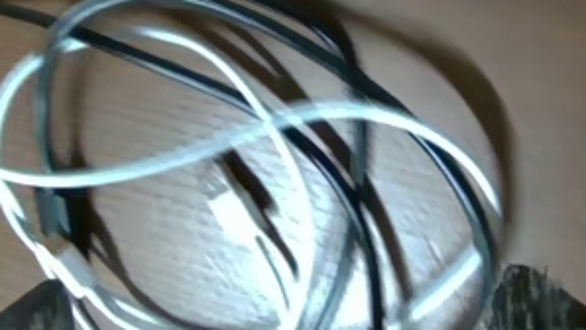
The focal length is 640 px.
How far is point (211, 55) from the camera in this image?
194mm

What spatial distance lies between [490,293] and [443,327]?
19 mm

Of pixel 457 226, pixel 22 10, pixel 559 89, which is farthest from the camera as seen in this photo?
pixel 22 10

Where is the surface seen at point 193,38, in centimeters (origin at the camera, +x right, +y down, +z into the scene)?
(-3.1, -4.0, 19.6)

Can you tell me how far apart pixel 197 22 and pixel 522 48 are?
95 mm

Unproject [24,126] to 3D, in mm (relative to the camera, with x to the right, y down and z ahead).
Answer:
(-98, -14, 228)

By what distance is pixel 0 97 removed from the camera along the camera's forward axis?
22.1 cm

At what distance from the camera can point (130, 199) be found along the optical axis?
223mm

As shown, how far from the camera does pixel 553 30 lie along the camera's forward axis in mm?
165

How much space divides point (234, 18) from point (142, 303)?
0.113 metres

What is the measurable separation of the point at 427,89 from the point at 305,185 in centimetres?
4.8

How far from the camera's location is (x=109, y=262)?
0.235 metres

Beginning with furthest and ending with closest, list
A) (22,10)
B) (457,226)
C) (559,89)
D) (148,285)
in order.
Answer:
1. (148,285)
2. (22,10)
3. (457,226)
4. (559,89)

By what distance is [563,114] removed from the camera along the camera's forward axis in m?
0.171

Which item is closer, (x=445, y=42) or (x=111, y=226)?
(x=445, y=42)

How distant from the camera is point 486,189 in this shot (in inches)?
7.19

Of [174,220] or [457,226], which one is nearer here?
[457,226]

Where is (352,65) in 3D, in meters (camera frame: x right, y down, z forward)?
(0.017, -0.029, 0.184)

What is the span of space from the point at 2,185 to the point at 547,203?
0.188 metres

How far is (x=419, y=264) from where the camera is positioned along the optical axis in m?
0.197

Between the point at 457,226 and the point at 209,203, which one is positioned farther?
the point at 209,203

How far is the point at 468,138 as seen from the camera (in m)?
0.181
